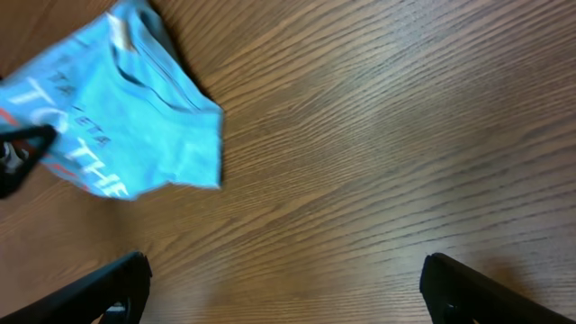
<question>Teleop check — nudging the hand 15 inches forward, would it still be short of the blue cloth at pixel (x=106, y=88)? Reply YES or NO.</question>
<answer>NO</answer>
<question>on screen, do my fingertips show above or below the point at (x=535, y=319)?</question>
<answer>above</answer>
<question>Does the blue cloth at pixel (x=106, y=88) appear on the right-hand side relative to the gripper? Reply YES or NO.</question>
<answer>NO</answer>
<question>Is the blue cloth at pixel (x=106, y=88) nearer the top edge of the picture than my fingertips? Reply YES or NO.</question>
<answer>YES</answer>
